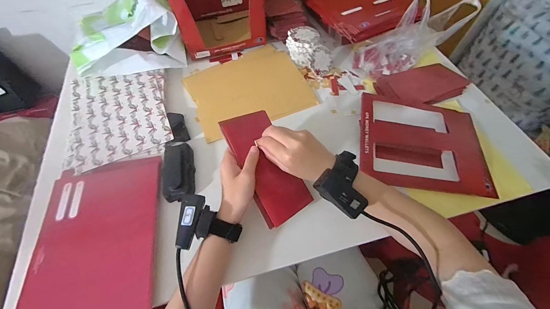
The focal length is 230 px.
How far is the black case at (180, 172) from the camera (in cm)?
42.3
